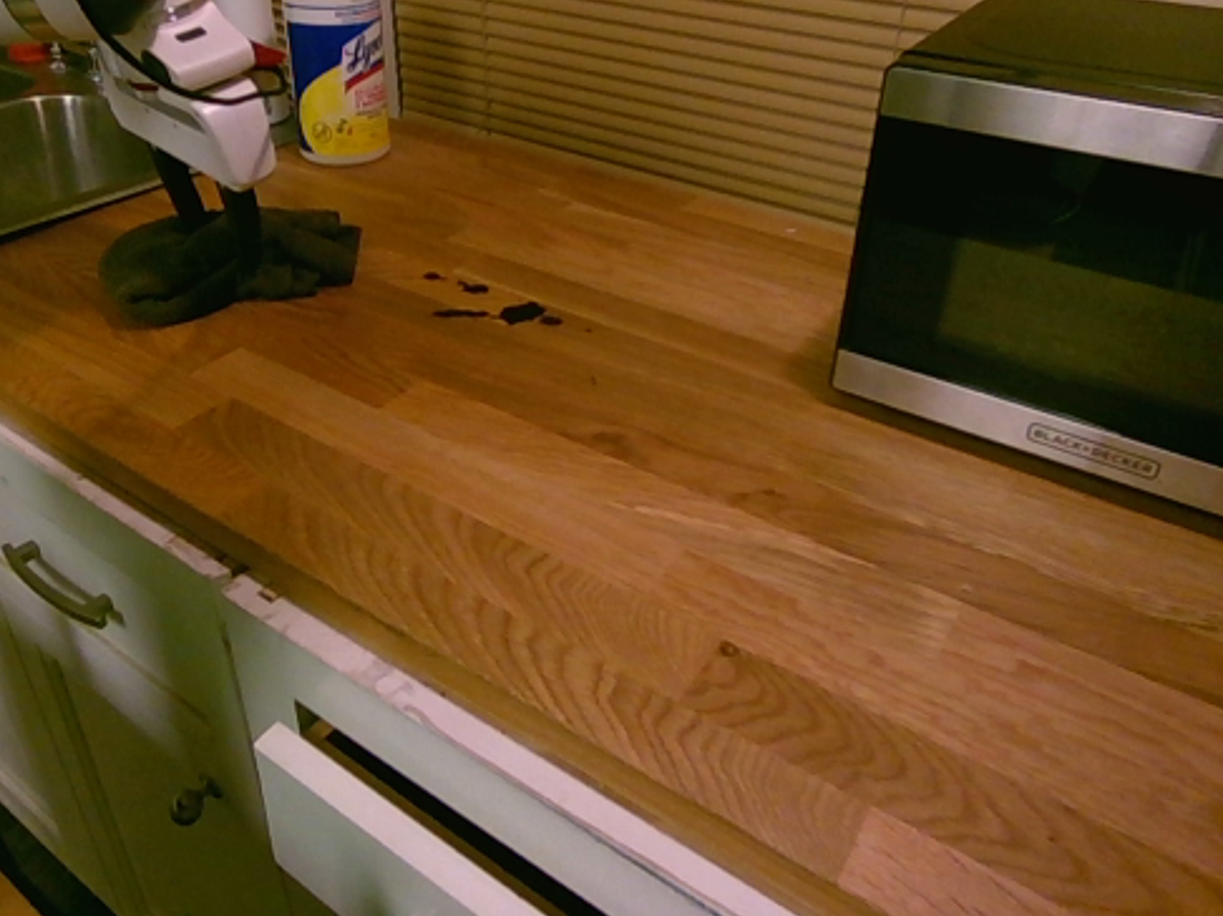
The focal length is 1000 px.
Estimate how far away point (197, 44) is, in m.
0.698
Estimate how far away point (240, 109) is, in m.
0.711
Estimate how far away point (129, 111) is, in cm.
81.1
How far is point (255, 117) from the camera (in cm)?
72.0
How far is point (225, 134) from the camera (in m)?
0.707
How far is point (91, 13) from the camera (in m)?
0.602
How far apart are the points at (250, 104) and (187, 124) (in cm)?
6.0
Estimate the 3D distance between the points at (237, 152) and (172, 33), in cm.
9.1
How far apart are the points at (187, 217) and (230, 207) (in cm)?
10.9
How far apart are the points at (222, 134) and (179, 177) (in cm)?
16.1
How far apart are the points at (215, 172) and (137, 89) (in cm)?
8.4
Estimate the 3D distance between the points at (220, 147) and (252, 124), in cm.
3.0
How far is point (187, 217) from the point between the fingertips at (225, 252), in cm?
4.7
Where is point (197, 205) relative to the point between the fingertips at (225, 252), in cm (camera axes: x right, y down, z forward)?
-2.7, -4.2, 0.8
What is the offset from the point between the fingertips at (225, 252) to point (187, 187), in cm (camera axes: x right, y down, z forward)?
-3.1, -5.6, -0.5
